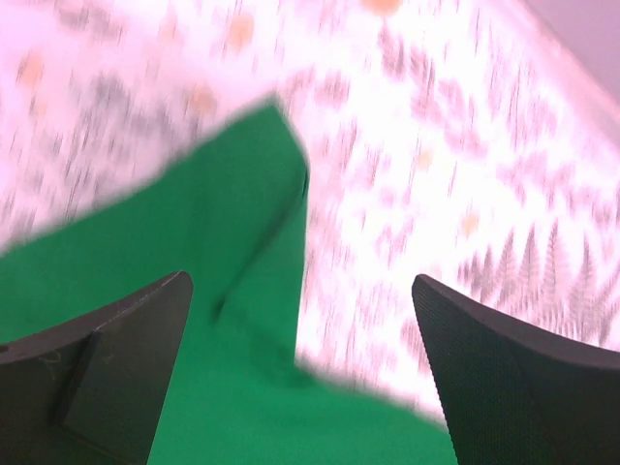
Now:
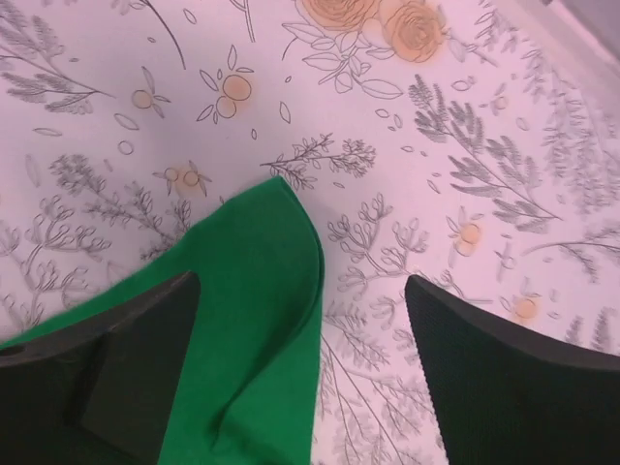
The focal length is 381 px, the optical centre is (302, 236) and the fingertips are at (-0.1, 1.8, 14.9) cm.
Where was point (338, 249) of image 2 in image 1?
[320, 163]
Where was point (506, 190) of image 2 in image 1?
[453, 123]
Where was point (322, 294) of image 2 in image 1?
[307, 201]
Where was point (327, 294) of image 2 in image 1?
[311, 201]
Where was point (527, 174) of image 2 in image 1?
[469, 112]
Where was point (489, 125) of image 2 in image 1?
[440, 69]
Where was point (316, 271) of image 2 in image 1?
[302, 182]
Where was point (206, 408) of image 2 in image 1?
[211, 293]
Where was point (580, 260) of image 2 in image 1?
[512, 185]
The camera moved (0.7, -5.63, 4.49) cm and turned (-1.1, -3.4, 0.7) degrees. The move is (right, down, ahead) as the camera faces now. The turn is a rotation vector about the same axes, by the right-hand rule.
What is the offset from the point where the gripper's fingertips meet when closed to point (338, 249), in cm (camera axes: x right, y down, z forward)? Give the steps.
Same point in image 1: (320, 163)
Lens distortion: small
Corrected for the turn = (320, 163) rotated by (1.1, 3.4, -0.7) degrees = (342, 155)
Disparity in y = 155 - 249 = -94 px
Pixels from centre = 155 - 236 = -81 px
Depth = (focal length * move down - pixels from centre * move ahead) / disparity = (381 * (-5.63) - (-81) * 4.49) / (-94) = (-2145.03 - (-363.69)) / (-94) = -1781.34 / (-94) = 19.0 cm
Right of the camera = (x - centre x) * depth / focal length = (338 - 302) * 19.0 / 381 = 1.8 cm
Down from the camera = (y - centre y) * depth / focal length = (249 - 236) * 19.0 / 381 = 0.6 cm
Offset = (right, down, depth) - fingertips = (1.8, 0.6, 19.0) - (-0.1, 1.8, 14.9) = (1.9, -1.2, 4.1) cm
Between the fingers? no
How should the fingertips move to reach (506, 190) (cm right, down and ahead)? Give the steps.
Same point in image 1: (453, 123)
Lens distortion: small
Corrected for the turn = (453, 123) rotated by (1.1, 3.4, -0.7) degrees = (479, 110)
Disparity in y = 110 - 190 = -80 px
Pixels from centre = 110 - 236 = -126 px
Depth = (focal length * move down - pixels from centre * move ahead) / disparity = (381 * (-5.63) - (-126) * 4.49) / (-80) = (-2145.03 - (-565.74)) / (-80) = -1579.29 / (-80) = 19.7 cm
Right of the camera = (x - centre x) * depth / focal length = (506 - 302) * 19.7 / 381 = 10.5 cm
Down from the camera = (y - centre y) * depth / focal length = (190 - 236) * 19.7 / 381 = -2.4 cm
Offset = (right, down, depth) - fingertips = (10.5, -2.4, 19.7) - (-0.1, 1.8, 14.9) = (10.6, -4.2, 4.8) cm
Between the fingers? no
